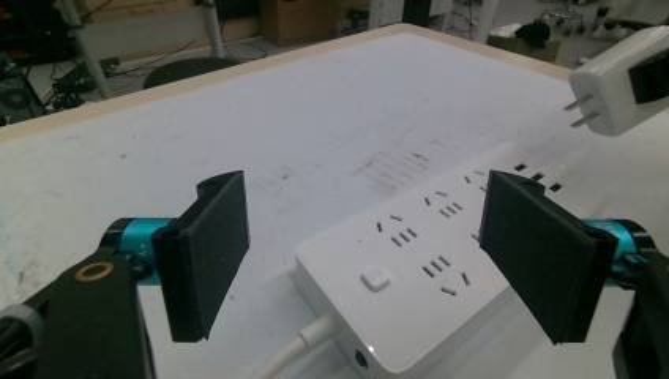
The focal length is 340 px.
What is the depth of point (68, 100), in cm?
168.4
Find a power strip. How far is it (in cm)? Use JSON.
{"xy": [398, 272], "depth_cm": 18.4}
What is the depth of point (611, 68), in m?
0.201
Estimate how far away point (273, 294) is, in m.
0.205
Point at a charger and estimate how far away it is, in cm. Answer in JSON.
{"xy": [619, 82], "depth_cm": 20.2}
